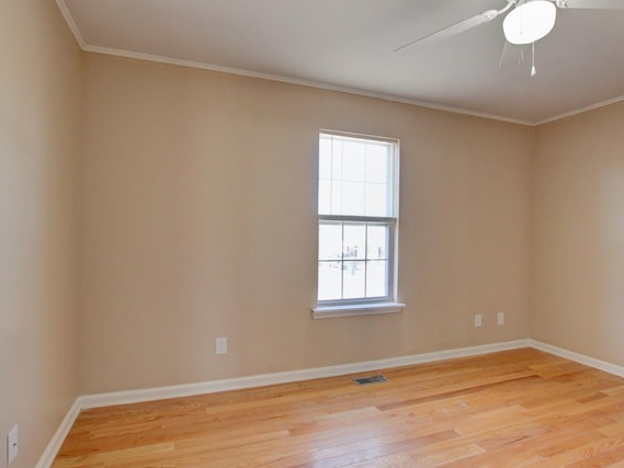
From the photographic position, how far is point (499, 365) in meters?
3.38

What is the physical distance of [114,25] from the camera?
210 cm

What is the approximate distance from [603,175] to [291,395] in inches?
136

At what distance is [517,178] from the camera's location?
12.7 feet

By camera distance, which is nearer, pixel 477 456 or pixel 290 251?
pixel 477 456

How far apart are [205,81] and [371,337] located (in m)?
2.54

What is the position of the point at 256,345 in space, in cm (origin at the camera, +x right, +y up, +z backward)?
(-45, -89, -279)

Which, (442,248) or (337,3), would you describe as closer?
(337,3)

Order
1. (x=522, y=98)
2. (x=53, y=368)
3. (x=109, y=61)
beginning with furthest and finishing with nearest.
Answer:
1. (x=522, y=98)
2. (x=109, y=61)
3. (x=53, y=368)

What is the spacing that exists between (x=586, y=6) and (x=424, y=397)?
2.50 metres

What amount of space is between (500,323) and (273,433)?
9.17 ft

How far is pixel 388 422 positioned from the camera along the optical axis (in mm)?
2317

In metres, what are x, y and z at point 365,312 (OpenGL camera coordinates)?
(0.48, -0.70, -3.15)

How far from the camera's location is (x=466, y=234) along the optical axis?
3.60 metres

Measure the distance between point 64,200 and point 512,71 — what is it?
3.24 meters

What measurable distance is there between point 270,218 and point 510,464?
7.08 ft

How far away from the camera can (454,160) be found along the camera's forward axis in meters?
3.53

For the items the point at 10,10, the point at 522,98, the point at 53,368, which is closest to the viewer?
the point at 10,10

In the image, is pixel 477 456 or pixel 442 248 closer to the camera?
pixel 477 456

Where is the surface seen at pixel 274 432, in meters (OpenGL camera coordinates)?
(-0.23, -1.23, -2.17)

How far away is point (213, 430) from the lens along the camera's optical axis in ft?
7.11

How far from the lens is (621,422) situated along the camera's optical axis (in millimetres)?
2420

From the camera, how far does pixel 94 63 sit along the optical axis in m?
2.36
